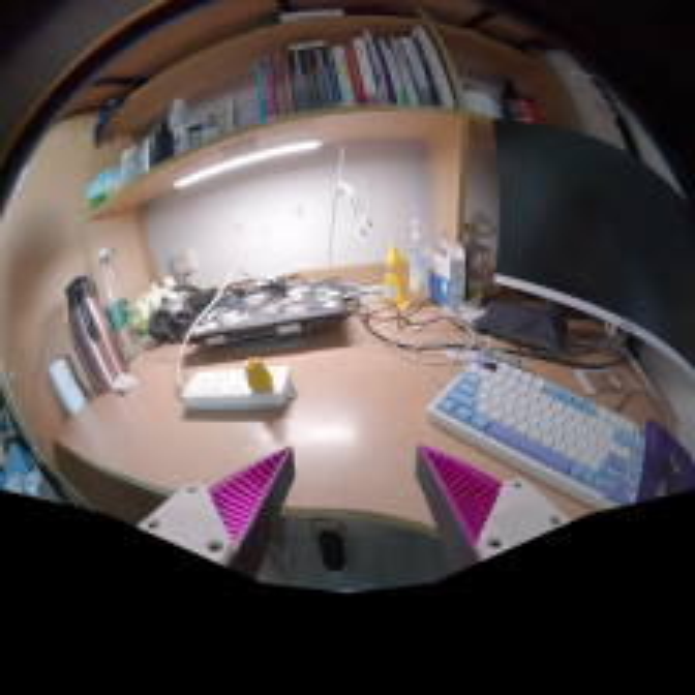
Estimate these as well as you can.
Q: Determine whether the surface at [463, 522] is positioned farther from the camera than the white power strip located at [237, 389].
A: Nope
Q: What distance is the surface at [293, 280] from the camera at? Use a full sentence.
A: From the viewpoint of this photo, the surface at [293, 280] is 73.7 cm away.
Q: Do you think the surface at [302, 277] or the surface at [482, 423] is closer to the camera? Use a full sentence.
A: Between the surface at [302, 277] and the surface at [482, 423], the one that comes first in depth is the surface at [482, 423].
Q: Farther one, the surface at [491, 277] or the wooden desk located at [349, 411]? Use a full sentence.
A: Comparing the surface at [491, 277] with the wooden desk located at [349, 411], the object at greater depth is the surface at [491, 277].
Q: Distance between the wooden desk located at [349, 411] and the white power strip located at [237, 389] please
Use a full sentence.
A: The actual distance between the wooden desk located at [349, 411] and the white power strip located at [237, 389] is close to 16.6 cm.
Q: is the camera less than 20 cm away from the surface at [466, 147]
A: Nope
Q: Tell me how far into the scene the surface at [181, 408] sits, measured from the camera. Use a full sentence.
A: Along the camera's viewing axis, the surface at [181, 408] is 38.7 cm out.
